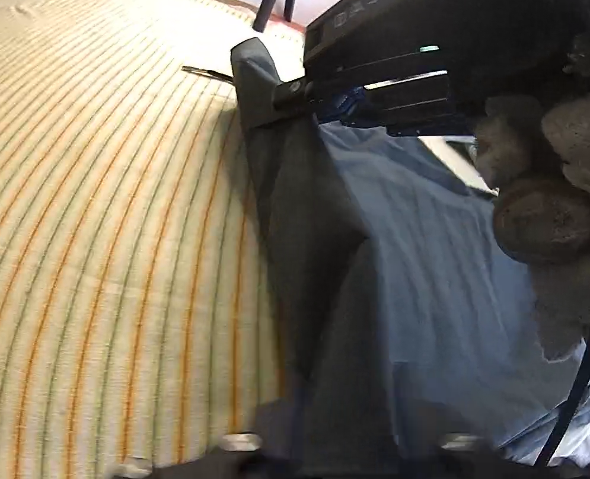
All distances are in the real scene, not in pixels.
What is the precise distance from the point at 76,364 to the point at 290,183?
11.1cm

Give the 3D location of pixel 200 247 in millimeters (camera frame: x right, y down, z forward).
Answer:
(-43, 3, 161)

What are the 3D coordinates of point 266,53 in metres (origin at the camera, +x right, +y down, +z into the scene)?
(-0.021, -0.115, 0.204)

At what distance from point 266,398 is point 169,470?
0.063 meters

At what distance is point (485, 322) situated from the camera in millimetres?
206

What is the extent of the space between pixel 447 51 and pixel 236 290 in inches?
4.88

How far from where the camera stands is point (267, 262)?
0.571 feet

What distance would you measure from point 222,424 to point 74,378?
0.055m

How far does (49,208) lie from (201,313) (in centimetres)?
8.5

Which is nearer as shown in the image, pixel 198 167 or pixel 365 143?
pixel 198 167

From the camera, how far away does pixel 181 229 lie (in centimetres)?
16.3

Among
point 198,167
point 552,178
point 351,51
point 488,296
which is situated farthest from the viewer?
point 488,296

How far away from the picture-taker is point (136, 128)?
192mm

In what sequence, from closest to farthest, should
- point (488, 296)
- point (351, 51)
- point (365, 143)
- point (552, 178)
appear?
point (552, 178)
point (351, 51)
point (488, 296)
point (365, 143)

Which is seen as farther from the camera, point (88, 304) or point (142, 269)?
point (142, 269)

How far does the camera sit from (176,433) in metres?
0.105

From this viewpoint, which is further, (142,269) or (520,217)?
(142,269)

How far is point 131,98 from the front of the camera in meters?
0.208

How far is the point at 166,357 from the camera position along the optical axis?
12.2 centimetres

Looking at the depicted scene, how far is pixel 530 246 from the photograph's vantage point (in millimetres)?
84

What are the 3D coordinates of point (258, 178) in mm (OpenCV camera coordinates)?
(-19, -31, 183)

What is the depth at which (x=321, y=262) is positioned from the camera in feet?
0.443
